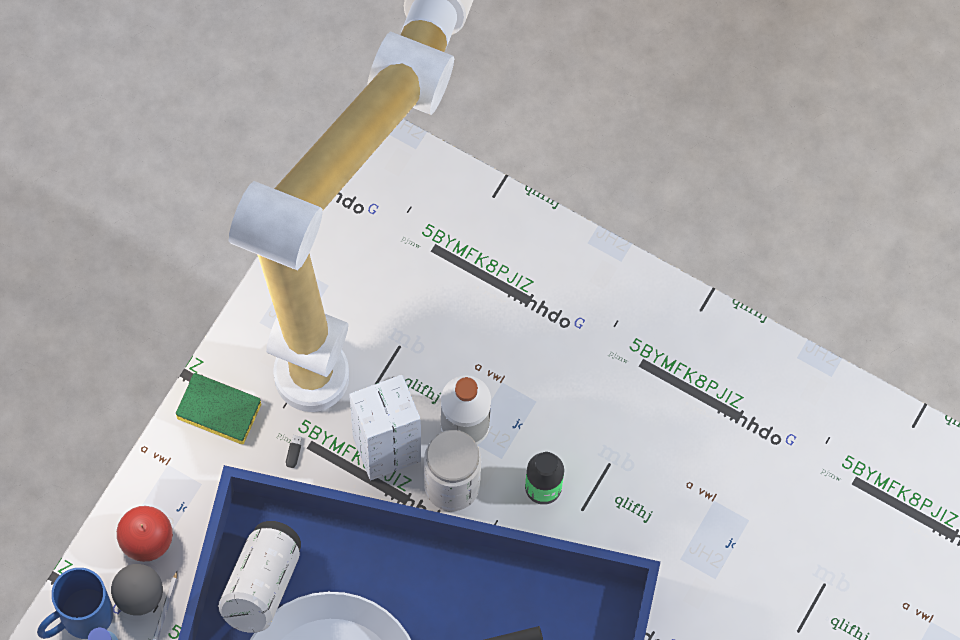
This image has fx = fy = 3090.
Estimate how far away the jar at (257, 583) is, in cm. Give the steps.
True size ~ 16.0 cm
Edges: (237, 629), (284, 524)
Size in the image = sqrt((284 - 237)**2 + (629 - 524)**2) = 115 px
Depth = focal length * true size / size in the image = 3090 * 16.0 / 115 = 429.9 cm
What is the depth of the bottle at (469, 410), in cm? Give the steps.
True size ~ 6.4 cm
Edges: (441, 410), (489, 410)
Size in the image = 489 - 441 = 48 px
Depth = focal length * true size / size in the image = 3090 * 6.4 / 48 = 412.0 cm
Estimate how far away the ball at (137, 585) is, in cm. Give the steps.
True size ~ 6.8 cm
Edges: (137, 564), (137, 615)
Size in the image = 615 - 564 = 51 px
Depth = focal length * true size / size in the image = 3090 * 6.8 / 51 = 412.0 cm
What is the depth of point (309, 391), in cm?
423.1
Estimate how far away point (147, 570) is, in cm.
412.2
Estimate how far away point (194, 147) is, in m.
5.389
